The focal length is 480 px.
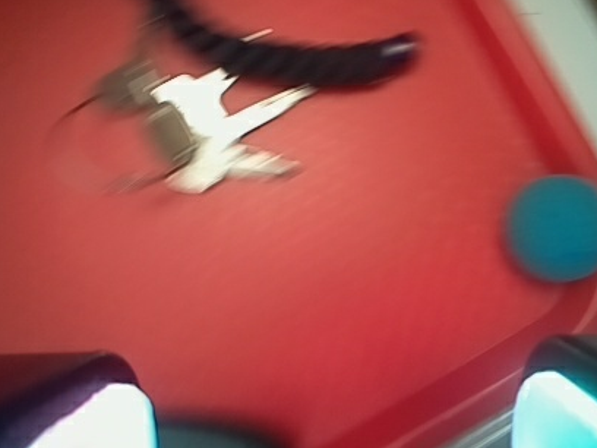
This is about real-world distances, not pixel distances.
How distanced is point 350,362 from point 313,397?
21 mm

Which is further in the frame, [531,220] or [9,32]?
[9,32]

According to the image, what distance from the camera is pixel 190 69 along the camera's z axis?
212mm

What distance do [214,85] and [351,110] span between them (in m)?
0.061

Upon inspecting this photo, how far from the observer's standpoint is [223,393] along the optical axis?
0.206 metres

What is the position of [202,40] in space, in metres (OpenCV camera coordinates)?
(-0.042, -0.079, 0.206)

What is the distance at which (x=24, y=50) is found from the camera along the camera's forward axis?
0.219 meters

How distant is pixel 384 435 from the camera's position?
0.196m

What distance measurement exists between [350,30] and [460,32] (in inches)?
1.93

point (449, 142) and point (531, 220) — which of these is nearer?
point (531, 220)

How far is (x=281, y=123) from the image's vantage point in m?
0.208

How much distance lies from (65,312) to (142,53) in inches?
4.69

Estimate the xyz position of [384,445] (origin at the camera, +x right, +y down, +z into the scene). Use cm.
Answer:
(3.4, 9.0, 19.4)

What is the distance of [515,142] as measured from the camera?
20.4cm

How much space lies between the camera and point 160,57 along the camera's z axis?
0.700 feet

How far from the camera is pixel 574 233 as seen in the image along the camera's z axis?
17.2 cm

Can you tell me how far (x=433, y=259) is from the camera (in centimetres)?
20.3

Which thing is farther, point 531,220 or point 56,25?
point 56,25

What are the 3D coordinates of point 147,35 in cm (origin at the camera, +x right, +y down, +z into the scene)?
(-6.8, -8.4, 21.5)

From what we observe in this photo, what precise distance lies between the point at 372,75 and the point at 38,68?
0.497ft

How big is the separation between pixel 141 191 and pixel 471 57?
0.156m
